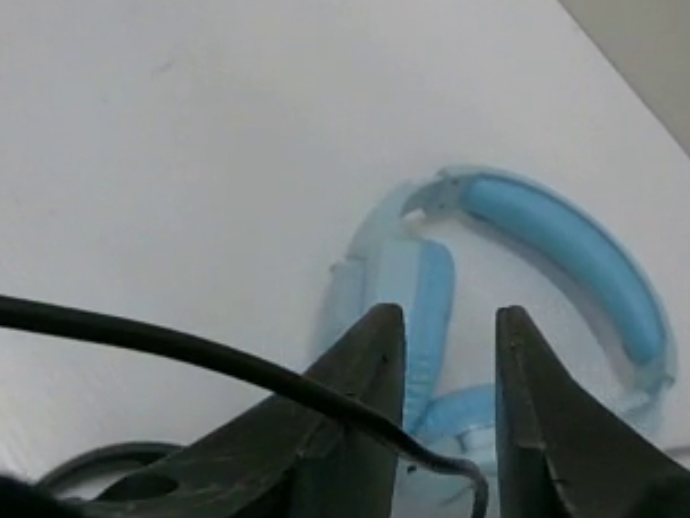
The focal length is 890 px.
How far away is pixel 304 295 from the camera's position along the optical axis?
0.522 metres

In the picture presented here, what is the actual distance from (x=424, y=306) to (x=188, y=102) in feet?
0.707

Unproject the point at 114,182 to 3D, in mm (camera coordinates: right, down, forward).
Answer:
(-127, -44, 517)

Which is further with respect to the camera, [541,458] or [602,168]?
[602,168]

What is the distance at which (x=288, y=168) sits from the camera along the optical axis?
554 millimetres

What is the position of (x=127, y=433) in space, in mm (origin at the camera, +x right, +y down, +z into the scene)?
(-105, 85, 464)

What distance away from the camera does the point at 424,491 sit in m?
0.453

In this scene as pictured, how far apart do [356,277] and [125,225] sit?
0.462ft

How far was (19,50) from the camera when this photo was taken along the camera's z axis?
1.752 feet

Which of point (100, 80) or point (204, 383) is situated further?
point (100, 80)

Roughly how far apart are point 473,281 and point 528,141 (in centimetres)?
12.6

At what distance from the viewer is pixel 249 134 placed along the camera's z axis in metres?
0.555

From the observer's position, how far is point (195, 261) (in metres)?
0.512

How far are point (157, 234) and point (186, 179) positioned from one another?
3.9 cm

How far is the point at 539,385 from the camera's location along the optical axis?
0.343 feet

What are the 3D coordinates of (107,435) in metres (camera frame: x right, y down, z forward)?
(-0.114, 0.086, 0.461)

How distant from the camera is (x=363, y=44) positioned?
611mm

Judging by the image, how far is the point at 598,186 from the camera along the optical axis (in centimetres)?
62.1

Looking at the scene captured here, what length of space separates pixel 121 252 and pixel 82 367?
6.6cm

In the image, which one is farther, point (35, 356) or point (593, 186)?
point (593, 186)

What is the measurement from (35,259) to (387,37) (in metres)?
0.278

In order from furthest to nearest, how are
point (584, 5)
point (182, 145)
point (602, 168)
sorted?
point (584, 5) → point (602, 168) → point (182, 145)

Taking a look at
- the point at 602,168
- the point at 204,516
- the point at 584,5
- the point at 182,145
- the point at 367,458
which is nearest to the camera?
the point at 204,516
